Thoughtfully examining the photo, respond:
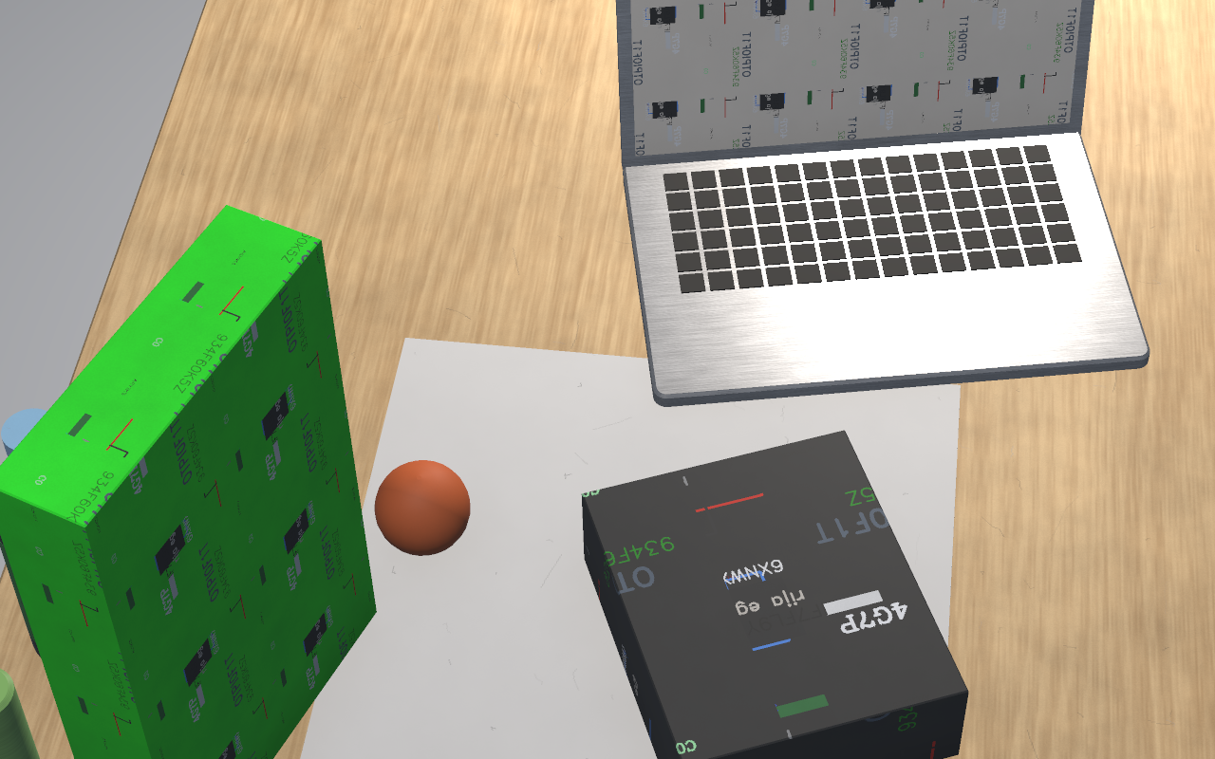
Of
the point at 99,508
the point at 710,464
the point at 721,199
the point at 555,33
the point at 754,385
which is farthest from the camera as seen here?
the point at 555,33

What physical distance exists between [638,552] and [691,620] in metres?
0.055

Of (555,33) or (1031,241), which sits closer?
(1031,241)

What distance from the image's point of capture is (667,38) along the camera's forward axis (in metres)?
1.614

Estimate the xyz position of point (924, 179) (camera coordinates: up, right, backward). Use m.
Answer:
(0.135, 0.213, -1.660)

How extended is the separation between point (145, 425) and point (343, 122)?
2.057 ft

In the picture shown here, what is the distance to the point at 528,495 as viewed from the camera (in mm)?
1502

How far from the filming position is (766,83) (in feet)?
5.386

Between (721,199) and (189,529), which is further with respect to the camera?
(721,199)

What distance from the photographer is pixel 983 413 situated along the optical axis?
154.0cm

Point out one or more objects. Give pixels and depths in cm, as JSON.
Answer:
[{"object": "box", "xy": [772, 612], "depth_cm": 136.3}]

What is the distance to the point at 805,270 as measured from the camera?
160.5 centimetres

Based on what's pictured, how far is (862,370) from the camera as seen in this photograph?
154.9 centimetres

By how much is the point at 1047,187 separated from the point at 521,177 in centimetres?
35.6

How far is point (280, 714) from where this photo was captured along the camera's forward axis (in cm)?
136.7

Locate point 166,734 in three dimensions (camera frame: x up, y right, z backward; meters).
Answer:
(-0.179, -0.223, -1.244)

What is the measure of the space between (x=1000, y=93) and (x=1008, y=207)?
8.1cm

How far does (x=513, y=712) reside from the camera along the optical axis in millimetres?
1398
